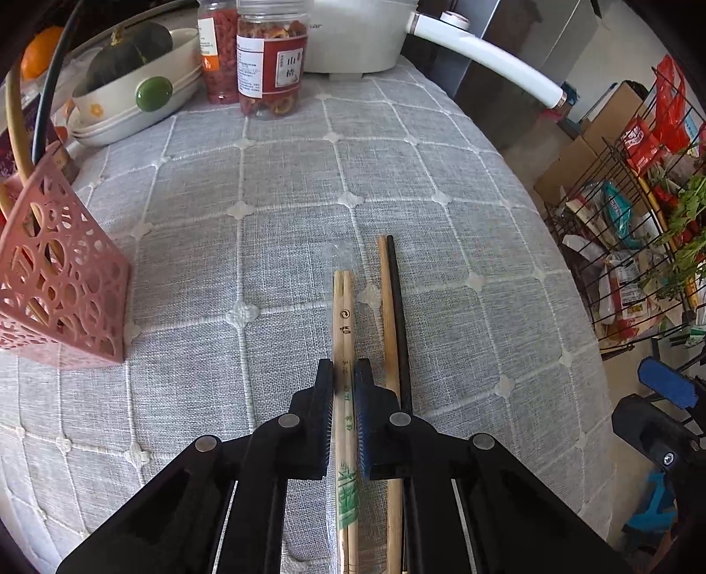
distance from the point at column 281, row 318 to the point at column 573, row 291? Use inches. No need to be exact. Just the number.

10

Where along the depth axis is the point at column 477, row 213, counting from the camera? Use inches. No need to be exact. Just the number.

8

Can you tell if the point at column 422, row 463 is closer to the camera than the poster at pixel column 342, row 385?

not in this picture

How far is the printed chopsticks from me, looking through this camera? Use inches. No need to be exact. Just the number.

5

